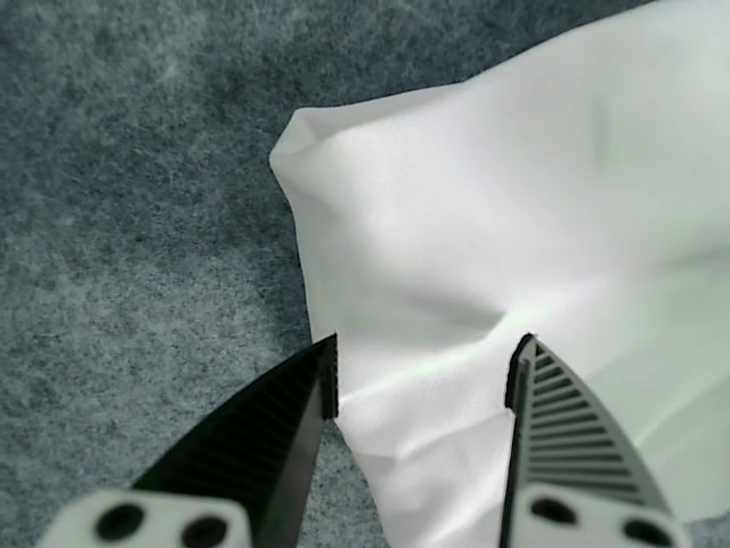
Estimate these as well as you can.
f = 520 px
Measured from the camera, the spot at pixel (171, 74) is 5.9 in away.
Depth-wise, the spot at pixel (123, 320) exceeds the spot at pixel (487, 49) by 1.5 in.
The camera is separated from the spot at pixel (568, 262) by 6.4 in.
The distance from the camera to the spot at pixel (262, 518) is 3.0 in.
From the viewpoint of this photo, the shirt at (513, 217) is 6.3 in away.
The segment joining the shirt at (513, 217) and the spot at pixel (262, 518) has a length of 4.6 in.
